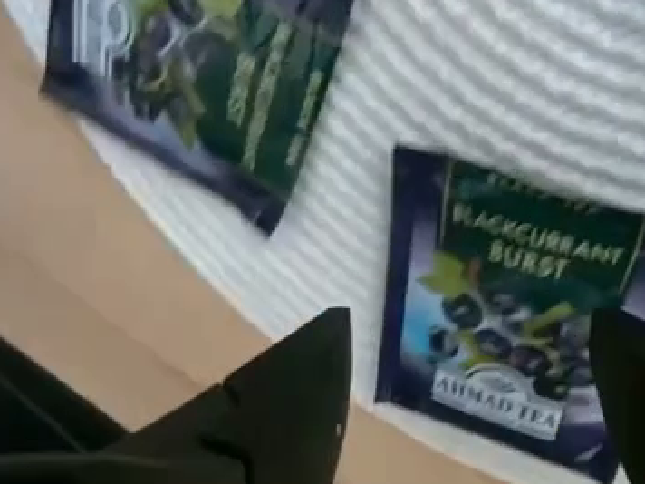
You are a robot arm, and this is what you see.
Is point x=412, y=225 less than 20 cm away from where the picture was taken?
yes

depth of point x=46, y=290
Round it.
23 cm

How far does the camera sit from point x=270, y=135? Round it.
15 cm

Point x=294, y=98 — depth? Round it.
14 cm

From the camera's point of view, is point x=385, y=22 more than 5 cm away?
yes

